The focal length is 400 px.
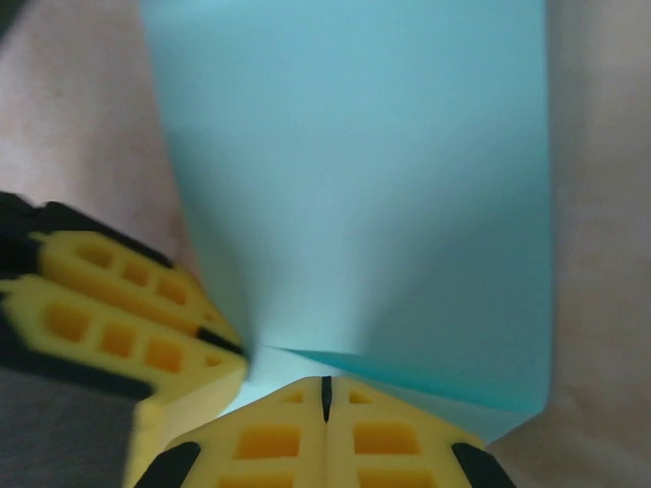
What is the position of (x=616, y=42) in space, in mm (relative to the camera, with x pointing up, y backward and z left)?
(32, -61, -45)

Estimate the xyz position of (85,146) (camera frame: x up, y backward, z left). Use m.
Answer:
(0.041, -0.160, 0.097)

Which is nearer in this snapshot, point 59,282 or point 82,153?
point 59,282

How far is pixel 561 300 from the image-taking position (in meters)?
0.072

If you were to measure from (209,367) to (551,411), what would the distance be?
8.0 centimetres

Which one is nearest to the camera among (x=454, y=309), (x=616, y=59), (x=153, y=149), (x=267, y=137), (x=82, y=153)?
(x=616, y=59)

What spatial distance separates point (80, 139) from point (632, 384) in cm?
19.0

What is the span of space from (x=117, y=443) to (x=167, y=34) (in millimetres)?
113

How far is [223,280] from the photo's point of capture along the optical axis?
0.409 feet

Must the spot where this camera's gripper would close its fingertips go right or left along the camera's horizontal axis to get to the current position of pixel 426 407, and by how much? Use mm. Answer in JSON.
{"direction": "right", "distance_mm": 22}

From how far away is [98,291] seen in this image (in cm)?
10.5

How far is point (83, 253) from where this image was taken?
11.1cm

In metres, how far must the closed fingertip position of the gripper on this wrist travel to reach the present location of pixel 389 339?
0.020

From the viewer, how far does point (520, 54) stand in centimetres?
6.9

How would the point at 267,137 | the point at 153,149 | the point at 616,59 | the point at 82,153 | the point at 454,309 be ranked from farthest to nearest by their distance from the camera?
the point at 82,153, the point at 153,149, the point at 267,137, the point at 454,309, the point at 616,59

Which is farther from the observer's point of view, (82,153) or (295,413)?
(82,153)

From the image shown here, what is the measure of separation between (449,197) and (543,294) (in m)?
0.025

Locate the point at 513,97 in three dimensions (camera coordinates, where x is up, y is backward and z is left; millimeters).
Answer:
(27, -70, -33)

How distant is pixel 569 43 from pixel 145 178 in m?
0.127

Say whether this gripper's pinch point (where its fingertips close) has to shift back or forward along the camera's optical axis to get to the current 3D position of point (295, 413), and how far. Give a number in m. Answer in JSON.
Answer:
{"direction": "back", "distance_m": 0.020}

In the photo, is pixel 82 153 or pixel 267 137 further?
pixel 82 153

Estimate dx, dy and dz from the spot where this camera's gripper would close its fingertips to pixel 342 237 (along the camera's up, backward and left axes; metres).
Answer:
(0.038, -0.003, -0.003)

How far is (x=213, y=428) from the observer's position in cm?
6.8

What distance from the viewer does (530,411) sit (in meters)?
0.078

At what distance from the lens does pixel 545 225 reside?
0.071m

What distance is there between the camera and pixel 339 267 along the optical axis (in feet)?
0.323
